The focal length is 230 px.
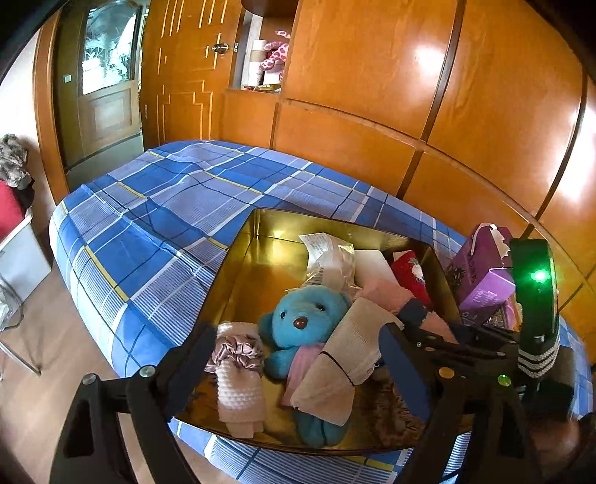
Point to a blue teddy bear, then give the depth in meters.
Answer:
[301, 317], 0.168 meters

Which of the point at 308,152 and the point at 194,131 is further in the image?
the point at 194,131

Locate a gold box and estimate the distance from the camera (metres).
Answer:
(238, 275), 0.282 metres

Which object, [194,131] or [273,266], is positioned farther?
[194,131]

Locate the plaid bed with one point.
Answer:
(168,208)

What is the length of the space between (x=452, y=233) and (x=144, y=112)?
2028 mm

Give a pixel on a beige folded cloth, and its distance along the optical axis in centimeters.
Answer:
(346,357), 16.2 centimeters

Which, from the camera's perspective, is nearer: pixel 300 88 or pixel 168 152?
pixel 300 88

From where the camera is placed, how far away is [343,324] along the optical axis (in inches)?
6.92

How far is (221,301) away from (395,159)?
0.50 m

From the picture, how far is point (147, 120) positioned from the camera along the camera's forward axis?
1230 mm

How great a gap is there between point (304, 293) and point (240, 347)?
73mm

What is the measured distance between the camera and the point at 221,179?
450 mm

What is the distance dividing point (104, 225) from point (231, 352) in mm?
346

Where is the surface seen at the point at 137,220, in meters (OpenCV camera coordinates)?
(-0.270, -0.068, 0.317)

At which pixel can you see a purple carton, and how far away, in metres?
(480, 268), 0.210 metres

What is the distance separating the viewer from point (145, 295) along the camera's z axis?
0.23m

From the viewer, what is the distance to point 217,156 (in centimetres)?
53.7

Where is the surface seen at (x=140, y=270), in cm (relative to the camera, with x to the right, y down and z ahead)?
(-20.8, 1.4, 25.5)

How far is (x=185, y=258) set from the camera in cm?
28.0

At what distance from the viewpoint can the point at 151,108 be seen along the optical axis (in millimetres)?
1144

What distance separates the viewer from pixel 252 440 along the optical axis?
0.412 ft
